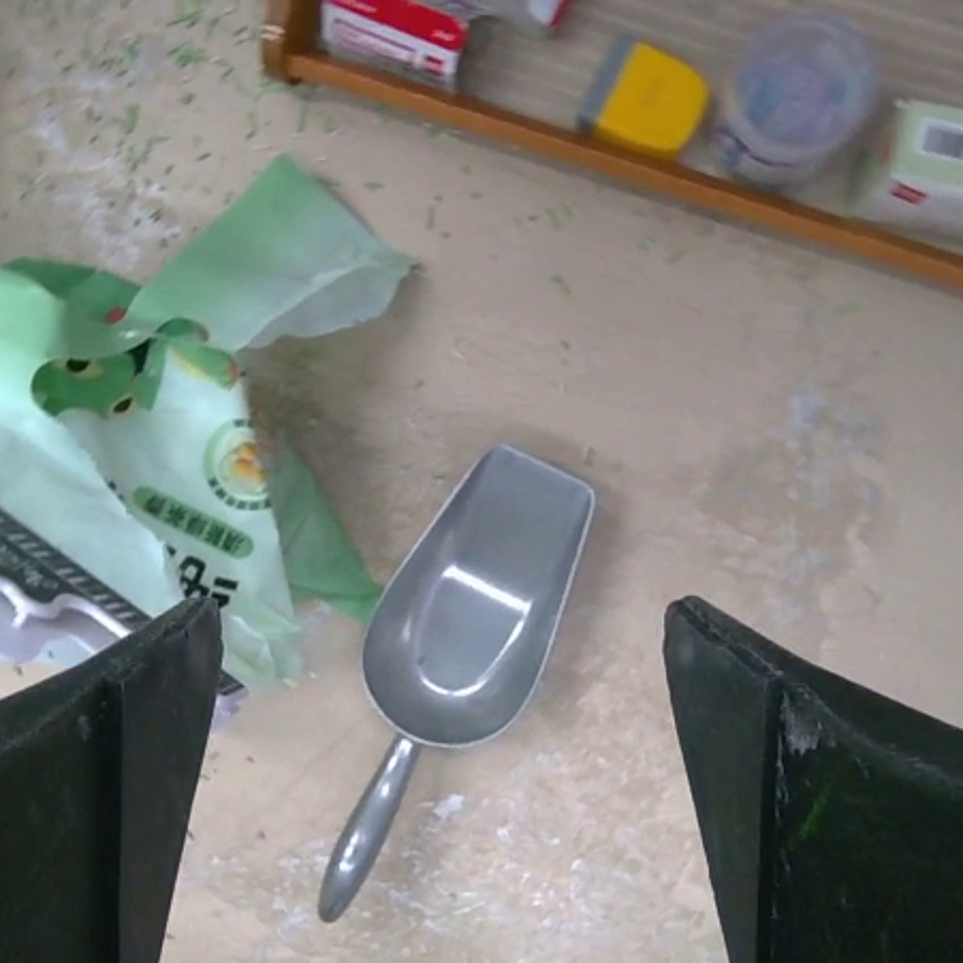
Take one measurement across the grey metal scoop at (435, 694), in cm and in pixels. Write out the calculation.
Actual size ≈ 22.7 cm
Edges: (339, 920), (535, 460)
Apparent size = √((535 - 339)² + (920 - 460)²) = 500 px
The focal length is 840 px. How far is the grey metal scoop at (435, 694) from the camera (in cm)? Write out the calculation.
Distance = focal length · actual size / apparent size = 840 · 22.7 / 500 = 38.1 cm
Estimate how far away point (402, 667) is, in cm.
40.6
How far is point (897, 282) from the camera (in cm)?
39.8
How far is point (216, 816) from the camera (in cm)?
42.9
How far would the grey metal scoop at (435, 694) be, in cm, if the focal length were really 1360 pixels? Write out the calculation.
Distance = focal length · actual size / apparent size = 1360 · 22.7 / 500 = 61.7 cm
